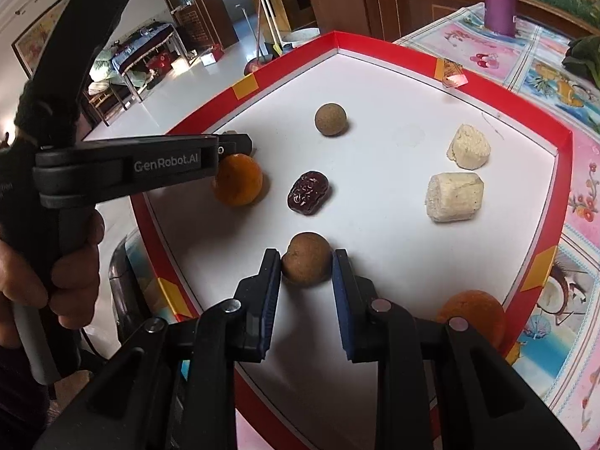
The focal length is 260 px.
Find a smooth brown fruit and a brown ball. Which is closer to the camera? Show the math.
Smooth brown fruit: pixel (307, 258), depth ≈ 11.5 cm
Brown ball: pixel (330, 119), depth ≈ 17.3 cm
Depths: 11.5 < 17.3
Answer: smooth brown fruit
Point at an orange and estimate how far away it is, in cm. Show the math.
Pixel: (237, 179)
Opposite edges: (236, 207), (240, 153)
Apparent size = √((240 − 236)² + (207 − 153)²) = 54 px
Real size ≈ 3.3 cm
Depth = focal length × real size / apparent size = 260 × 3.3 / 54 = 15.9 cm
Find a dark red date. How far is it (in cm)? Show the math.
Pixel: (307, 192)
Opposite edges: (293, 211), (324, 175)
Apparent size = √((324 − 293)² + (211 − 175)²) = 48 px
Real size ≈ 2.6 cm
Depth = focal length × real size / apparent size = 260 × 2.6 / 48 = 14.1 cm
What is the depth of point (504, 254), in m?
0.108
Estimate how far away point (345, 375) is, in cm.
9.4
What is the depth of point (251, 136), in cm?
20.6
